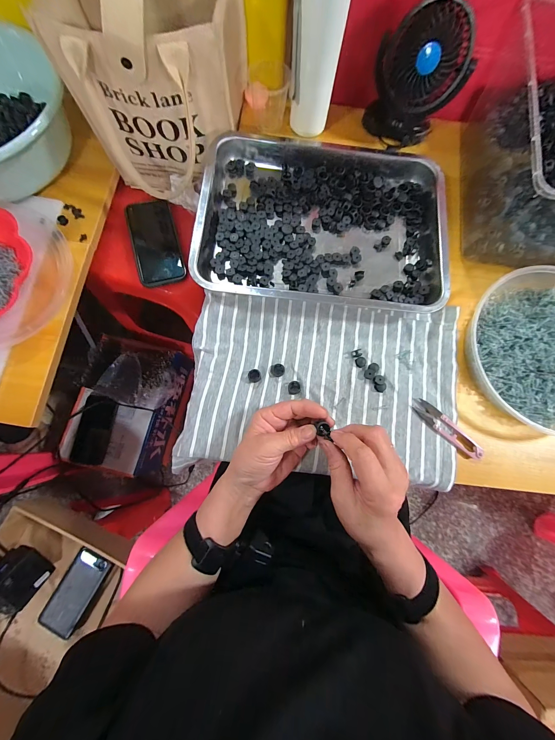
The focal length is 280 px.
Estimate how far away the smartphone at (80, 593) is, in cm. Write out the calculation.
Edge pixels: (100, 556), (52, 633)
Physical size across the line of sight ≈ 17.8 cm
Size in the image = sqrt((100 - 52)^2 + (633 - 556)^2) = 91 px
Depth = focal length * physical size / size in the image = 280 * 17.8 / 91 = 54.8 cm
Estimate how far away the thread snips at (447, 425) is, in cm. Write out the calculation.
Edge pixels: (413, 399), (479, 459)
Physical size across the line of sight ≈ 11.8 cm
Size in the image = sqrt((479 - 413)^2 + (459 - 399)^2) = 89 px
Depth = focal length * physical size / size in the image = 280 * 11.8 / 89 = 37.1 cm
